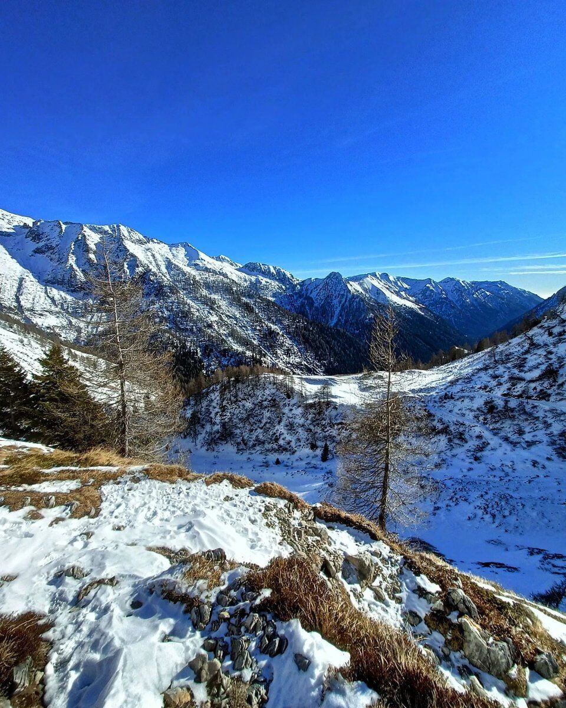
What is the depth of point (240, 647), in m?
4.035
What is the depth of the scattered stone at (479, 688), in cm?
426.2
